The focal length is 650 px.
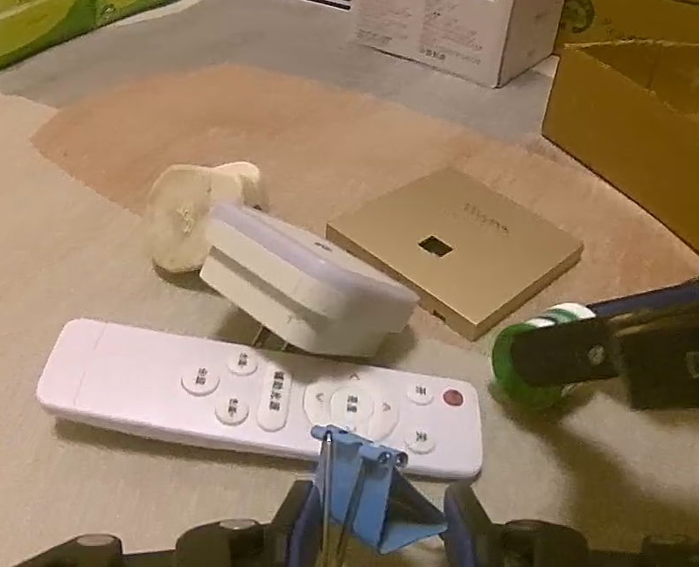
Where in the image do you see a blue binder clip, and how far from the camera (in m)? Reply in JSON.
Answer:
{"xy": [373, 497], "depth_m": 0.143}

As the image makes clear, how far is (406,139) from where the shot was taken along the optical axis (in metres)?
0.376

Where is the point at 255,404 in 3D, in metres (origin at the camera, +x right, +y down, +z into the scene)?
(-0.030, 0.037, 0.201)

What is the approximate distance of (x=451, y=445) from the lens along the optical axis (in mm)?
203

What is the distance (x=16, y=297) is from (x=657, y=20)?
510 millimetres

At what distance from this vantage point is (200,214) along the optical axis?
0.822ft

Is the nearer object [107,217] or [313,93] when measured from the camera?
[107,217]

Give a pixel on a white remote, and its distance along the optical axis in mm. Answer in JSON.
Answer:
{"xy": [263, 401], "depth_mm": 201}

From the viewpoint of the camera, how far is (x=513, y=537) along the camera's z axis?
10.0 cm

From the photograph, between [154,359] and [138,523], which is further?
[154,359]

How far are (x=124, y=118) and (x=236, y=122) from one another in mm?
71

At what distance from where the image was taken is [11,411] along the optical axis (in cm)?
20.6

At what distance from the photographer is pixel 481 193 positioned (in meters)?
0.321

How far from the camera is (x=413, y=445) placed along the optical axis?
0.654 ft

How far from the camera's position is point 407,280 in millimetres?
266

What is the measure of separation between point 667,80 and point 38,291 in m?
0.436

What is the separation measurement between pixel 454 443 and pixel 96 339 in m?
0.124

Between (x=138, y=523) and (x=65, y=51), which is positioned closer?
(x=138, y=523)

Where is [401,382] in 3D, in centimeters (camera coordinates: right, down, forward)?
(1.7, 3.3, 21.7)
